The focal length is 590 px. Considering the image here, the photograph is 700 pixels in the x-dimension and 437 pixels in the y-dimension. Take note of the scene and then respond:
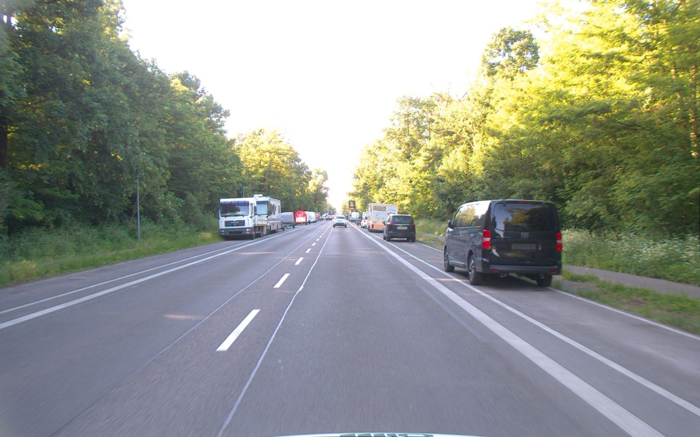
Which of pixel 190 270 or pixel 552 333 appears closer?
pixel 552 333

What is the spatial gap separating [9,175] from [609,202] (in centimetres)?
2386

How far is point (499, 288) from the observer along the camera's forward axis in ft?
42.7

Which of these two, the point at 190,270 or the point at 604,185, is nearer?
the point at 190,270

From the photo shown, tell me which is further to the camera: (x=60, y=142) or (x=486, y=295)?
(x=60, y=142)

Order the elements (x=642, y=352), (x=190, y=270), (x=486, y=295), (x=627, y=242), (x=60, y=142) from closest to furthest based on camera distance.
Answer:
(x=642, y=352) < (x=486, y=295) < (x=190, y=270) < (x=627, y=242) < (x=60, y=142)

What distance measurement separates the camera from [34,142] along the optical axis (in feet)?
75.8

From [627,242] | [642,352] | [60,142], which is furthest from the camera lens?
[60,142]

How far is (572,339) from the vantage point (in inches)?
298

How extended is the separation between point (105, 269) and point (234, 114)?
5847 centimetres

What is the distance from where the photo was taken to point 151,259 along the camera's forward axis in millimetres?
22791

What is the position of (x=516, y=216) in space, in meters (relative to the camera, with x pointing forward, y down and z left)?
(12.88, 0.03, -3.53)

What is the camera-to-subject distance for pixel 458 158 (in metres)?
48.4

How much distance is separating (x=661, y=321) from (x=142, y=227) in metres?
36.7

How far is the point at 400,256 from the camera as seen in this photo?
22919mm

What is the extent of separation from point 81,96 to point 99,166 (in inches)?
347

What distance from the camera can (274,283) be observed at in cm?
1321

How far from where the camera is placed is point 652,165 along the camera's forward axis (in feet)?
65.7

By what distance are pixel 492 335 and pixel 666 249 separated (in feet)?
36.2

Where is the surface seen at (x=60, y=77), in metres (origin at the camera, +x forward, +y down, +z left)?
(23.97, -5.33, 12.03)

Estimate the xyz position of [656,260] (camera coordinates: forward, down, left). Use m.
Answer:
(16.54, 1.22, -8.44)

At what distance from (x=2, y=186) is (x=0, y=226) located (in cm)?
184

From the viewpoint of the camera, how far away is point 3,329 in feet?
27.9
